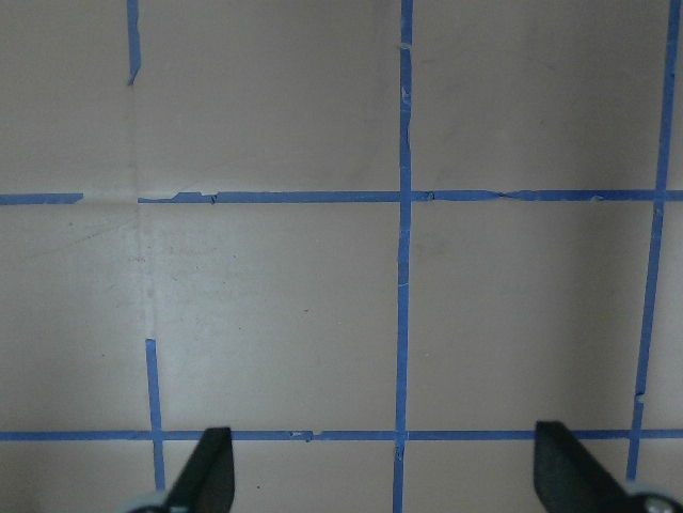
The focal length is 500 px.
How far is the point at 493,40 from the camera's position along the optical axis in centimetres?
44.2

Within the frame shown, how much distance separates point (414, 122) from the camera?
0.454 meters

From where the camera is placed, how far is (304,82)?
0.449m

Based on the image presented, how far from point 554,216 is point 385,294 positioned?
17.5 centimetres

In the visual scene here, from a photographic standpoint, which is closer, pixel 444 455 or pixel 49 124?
pixel 49 124

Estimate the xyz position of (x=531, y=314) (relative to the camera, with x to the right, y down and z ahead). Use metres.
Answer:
(0.183, 0.056, 0.483)

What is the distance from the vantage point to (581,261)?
1.554ft

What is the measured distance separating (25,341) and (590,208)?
22.16 inches

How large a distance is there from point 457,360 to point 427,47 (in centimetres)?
29.6

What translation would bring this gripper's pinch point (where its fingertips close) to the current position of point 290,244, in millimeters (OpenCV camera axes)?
(-62, -69, 313)

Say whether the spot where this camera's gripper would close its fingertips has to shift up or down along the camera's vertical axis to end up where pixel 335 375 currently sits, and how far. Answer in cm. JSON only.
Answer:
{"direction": "down", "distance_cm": 6.1}

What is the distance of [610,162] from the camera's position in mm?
459

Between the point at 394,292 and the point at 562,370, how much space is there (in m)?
0.186

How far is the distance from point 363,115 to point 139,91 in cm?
20.5

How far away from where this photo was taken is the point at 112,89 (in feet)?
1.479

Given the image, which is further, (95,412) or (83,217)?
(95,412)

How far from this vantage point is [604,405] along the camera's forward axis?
49.7 centimetres

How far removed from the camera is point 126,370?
494mm

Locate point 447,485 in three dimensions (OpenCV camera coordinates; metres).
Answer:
(0.107, 0.236, 0.512)

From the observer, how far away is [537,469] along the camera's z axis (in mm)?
143

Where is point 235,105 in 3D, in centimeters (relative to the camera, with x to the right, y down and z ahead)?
(-9.9, -13.8, 45.3)

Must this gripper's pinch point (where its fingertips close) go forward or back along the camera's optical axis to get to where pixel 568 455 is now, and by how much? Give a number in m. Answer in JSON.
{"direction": "back", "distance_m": 0.037}

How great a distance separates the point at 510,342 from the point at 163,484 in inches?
15.07

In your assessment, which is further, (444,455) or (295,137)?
(444,455)

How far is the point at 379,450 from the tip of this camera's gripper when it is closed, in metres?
0.374
